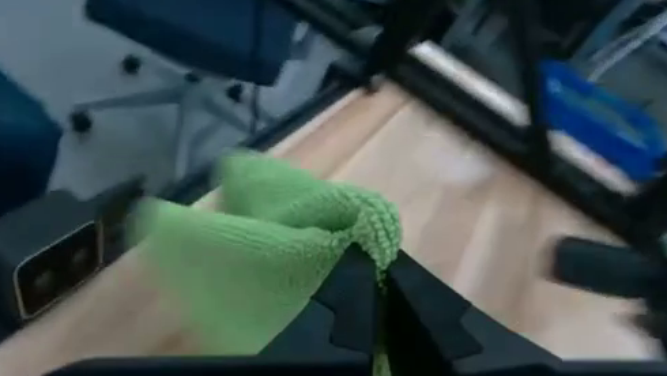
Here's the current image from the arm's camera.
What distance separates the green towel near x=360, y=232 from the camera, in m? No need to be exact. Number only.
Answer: 0.10
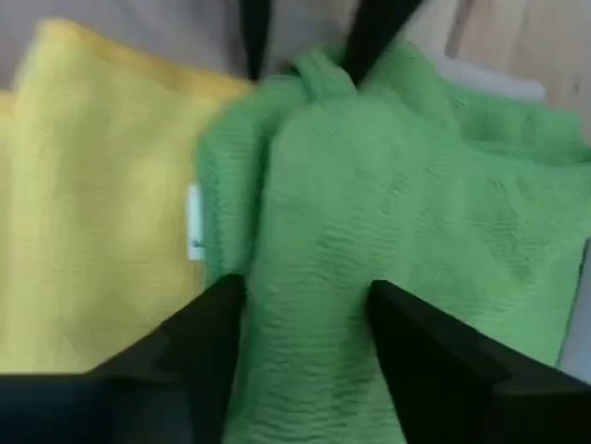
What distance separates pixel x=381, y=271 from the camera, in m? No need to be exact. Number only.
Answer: 0.11
